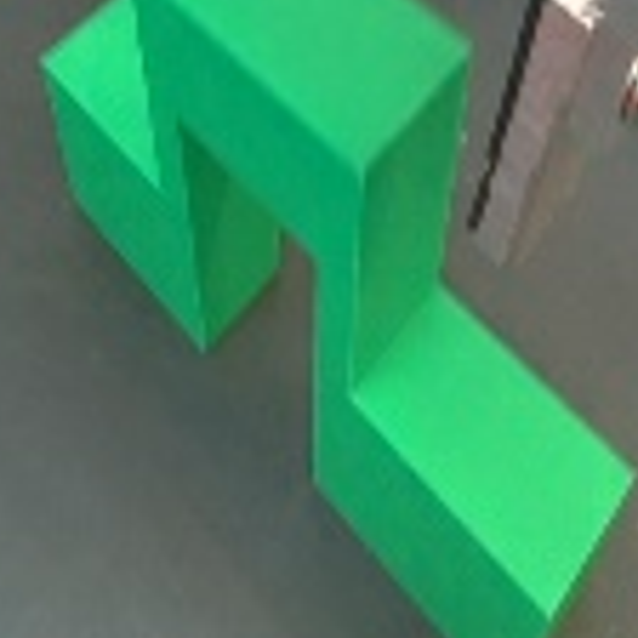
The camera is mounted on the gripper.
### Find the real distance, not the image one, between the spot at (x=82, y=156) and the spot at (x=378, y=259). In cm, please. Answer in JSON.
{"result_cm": 10.9}

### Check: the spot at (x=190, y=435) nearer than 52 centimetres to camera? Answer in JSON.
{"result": true}

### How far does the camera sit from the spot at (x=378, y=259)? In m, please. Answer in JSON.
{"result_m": 0.166}

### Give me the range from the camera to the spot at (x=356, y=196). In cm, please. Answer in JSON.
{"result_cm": 14.8}

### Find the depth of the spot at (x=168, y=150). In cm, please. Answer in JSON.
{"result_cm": 19.8}

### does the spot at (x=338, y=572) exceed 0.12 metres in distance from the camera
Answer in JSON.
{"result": true}

